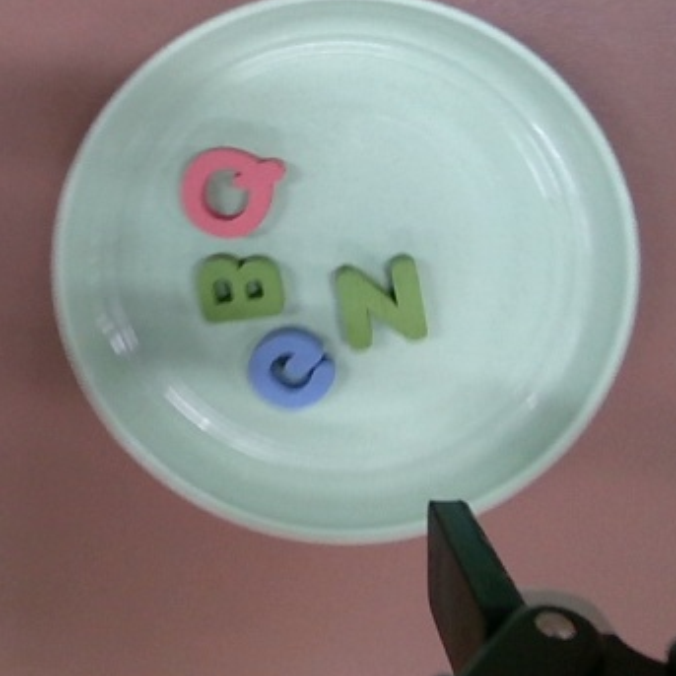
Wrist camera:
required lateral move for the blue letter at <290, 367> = right
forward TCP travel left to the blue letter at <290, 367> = 12 centimetres
